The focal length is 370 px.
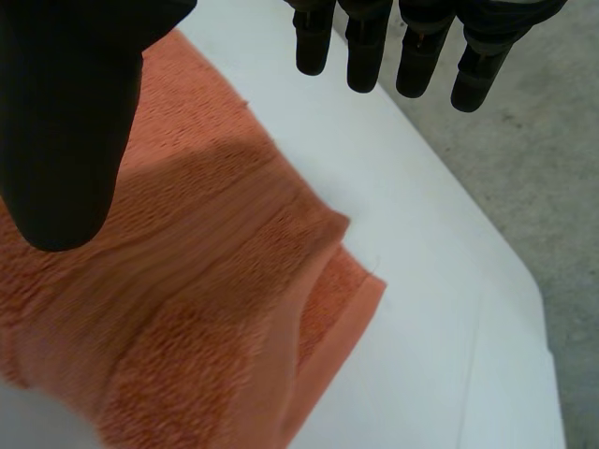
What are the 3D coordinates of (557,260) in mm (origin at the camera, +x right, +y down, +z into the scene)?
(394, 59, 551)

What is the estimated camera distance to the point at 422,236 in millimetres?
359

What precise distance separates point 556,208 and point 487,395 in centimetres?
36.8

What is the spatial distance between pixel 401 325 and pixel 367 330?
39 millimetres

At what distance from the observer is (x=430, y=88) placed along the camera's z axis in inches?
21.56

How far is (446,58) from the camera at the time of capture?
523mm

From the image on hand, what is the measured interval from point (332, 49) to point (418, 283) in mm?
362

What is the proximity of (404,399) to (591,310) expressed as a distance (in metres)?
0.51

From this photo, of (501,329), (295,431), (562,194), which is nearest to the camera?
(295,431)

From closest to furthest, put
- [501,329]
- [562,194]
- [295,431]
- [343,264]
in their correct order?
1. [295,431]
2. [343,264]
3. [501,329]
4. [562,194]

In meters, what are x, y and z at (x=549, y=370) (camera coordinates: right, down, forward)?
(0.274, 0.162, 0.395)

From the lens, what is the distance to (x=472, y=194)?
0.57m

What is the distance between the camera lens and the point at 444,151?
0.57 metres

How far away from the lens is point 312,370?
18.1 centimetres

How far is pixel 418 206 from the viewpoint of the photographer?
395 millimetres

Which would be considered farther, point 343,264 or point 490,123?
point 490,123

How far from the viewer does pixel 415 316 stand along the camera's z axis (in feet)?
0.90

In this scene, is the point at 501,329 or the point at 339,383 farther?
the point at 501,329

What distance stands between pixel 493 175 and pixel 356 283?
42.1cm

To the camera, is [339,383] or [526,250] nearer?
[339,383]

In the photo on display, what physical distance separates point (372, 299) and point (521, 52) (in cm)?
44.0

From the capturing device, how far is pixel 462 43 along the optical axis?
50.7 centimetres

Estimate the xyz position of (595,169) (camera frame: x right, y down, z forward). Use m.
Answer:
(0.401, -0.069, 0.489)
